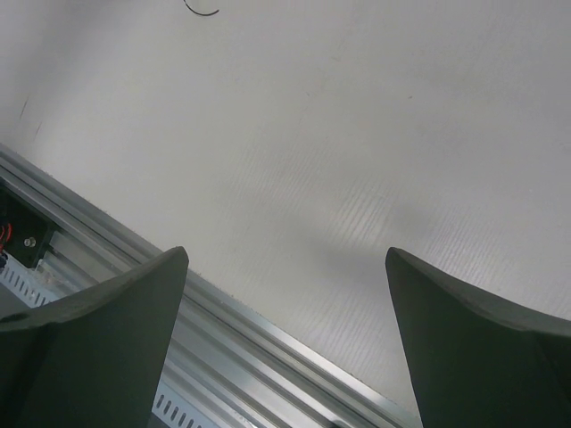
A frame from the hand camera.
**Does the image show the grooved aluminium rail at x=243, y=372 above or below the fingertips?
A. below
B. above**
A

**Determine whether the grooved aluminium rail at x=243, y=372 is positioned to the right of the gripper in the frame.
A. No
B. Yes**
A

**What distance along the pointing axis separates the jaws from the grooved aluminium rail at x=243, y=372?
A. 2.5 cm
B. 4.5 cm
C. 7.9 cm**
A

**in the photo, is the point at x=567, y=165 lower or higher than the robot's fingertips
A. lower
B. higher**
B

